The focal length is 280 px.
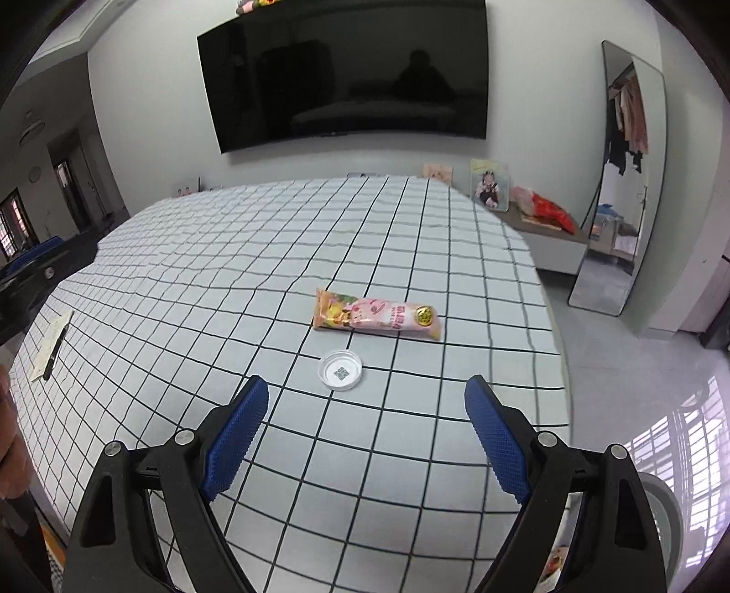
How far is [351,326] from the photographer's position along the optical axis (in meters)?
0.271

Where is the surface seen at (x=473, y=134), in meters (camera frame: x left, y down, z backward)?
(-0.467, -0.775, -0.989)

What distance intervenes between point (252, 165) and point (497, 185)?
4.352 feet

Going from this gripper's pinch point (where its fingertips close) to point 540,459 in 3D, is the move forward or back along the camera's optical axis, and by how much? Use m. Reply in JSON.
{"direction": "back", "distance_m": 0.069}

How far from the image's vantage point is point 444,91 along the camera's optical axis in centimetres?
87.9

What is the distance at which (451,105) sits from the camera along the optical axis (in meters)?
0.920

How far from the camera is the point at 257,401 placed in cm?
9.8

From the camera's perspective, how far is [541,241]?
106.7cm

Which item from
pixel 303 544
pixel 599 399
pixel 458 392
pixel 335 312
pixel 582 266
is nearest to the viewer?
pixel 303 544

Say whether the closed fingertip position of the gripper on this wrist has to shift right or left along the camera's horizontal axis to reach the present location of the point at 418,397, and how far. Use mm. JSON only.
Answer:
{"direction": "right", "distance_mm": 43}

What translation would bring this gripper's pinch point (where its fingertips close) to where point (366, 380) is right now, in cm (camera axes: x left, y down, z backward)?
(0.2, 2.5, -11.6)

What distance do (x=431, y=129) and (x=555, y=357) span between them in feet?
3.813

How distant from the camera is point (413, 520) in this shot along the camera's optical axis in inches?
6.20

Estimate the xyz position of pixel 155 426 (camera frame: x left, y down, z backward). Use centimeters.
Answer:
(21.9, 12.0, -21.2)

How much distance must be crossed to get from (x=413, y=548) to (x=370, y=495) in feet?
0.176

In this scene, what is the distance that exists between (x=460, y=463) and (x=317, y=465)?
0.110 meters

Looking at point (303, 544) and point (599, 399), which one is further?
point (599, 399)

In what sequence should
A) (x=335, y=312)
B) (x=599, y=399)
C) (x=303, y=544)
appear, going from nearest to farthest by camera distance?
(x=303, y=544) → (x=335, y=312) → (x=599, y=399)

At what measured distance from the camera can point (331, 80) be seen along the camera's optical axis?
93.1 cm

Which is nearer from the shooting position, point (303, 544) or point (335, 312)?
point (303, 544)

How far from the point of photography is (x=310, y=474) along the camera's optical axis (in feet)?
0.617

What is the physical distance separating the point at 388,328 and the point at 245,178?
5.345 ft

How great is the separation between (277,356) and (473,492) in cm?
21.7

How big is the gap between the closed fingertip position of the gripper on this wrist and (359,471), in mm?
104

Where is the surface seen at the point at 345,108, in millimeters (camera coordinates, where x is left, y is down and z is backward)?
(98, -919, -1029)

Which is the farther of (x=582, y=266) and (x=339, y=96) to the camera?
(x=582, y=266)

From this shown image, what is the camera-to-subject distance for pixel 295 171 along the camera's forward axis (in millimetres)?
1363
